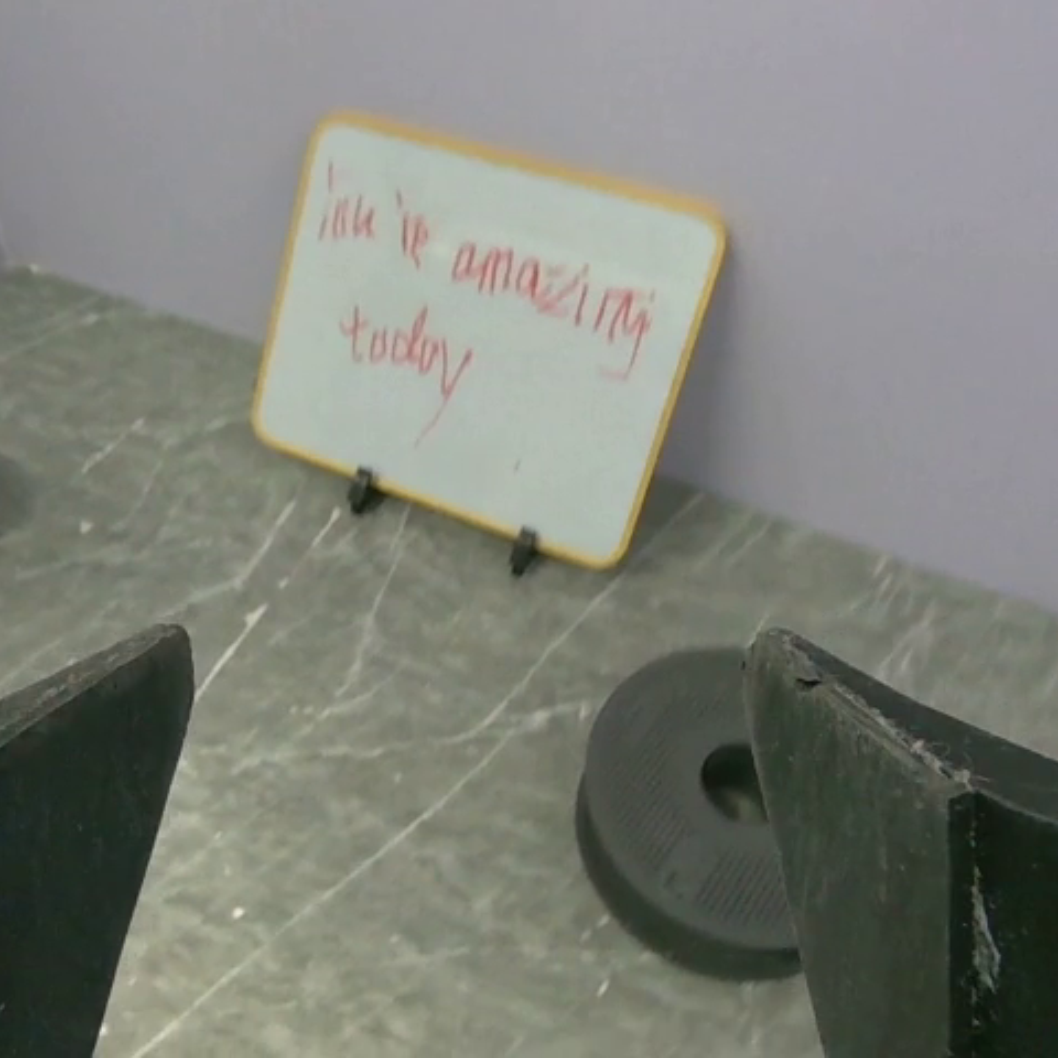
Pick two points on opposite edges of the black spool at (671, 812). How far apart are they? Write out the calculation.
Physical size ≈ 18.9 cm
Edge pixels: (644, 666), (702, 974)
Apparent size = √((702 − 644)² + (974 − 666)²) = 313 px
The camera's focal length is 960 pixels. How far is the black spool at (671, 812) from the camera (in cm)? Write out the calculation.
Distance = focal length × physical size / apparent size = 960 × 18.9 / 313 = 58.0 cm
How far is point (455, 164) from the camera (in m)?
0.74
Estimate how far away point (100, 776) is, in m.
0.11
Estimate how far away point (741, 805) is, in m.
0.60
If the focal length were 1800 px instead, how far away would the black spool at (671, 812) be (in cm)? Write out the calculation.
Distance = focal length × physical size / apparent size = 1800 × 18.9 / 313 = 108.7 cm
